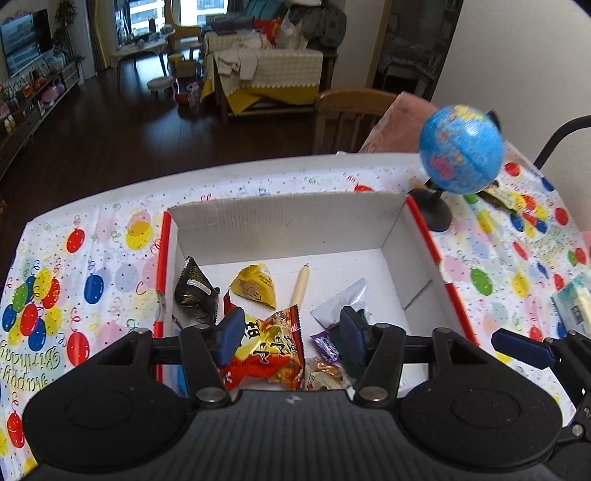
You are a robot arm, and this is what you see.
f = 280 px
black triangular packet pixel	(194, 289)
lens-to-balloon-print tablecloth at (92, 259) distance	33.2 cm
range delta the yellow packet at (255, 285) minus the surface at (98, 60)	-236.2 cm
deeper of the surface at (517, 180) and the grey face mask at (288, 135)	grey face mask not visible
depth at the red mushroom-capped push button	no red mushroom-capped push button in view
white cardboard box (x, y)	(288, 226)
